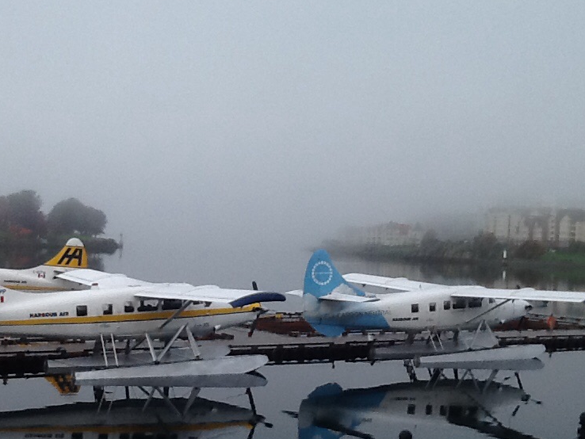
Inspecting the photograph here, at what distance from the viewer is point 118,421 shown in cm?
1498

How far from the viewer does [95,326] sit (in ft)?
53.0

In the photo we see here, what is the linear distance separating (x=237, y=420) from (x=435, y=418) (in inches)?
192

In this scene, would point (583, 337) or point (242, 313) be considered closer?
point (242, 313)

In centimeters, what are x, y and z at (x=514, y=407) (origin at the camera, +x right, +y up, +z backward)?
(575, -488, -1845)

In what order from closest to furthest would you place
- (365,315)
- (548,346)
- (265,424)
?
(265,424), (365,315), (548,346)

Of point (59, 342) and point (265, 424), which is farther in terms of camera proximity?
point (59, 342)

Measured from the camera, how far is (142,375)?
15514mm

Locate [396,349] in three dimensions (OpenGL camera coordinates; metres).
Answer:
(3.27, -4.08, -22.28)

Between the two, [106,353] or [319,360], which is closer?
[106,353]

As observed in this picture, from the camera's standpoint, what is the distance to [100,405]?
16.1 m

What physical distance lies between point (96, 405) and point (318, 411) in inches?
209

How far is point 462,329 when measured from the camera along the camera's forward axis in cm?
2158

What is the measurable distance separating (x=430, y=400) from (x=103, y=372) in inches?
342

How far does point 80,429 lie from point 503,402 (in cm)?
1104

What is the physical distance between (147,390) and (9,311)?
420cm

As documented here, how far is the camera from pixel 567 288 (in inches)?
2739

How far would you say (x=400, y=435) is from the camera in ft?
26.6

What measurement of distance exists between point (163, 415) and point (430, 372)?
969 centimetres

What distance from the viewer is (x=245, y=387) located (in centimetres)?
1624

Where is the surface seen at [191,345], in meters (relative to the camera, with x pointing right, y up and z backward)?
(-2.40, -2.99, -16.66)

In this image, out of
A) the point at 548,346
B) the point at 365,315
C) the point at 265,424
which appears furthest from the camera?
the point at 548,346

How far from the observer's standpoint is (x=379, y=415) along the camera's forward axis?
17.1 m
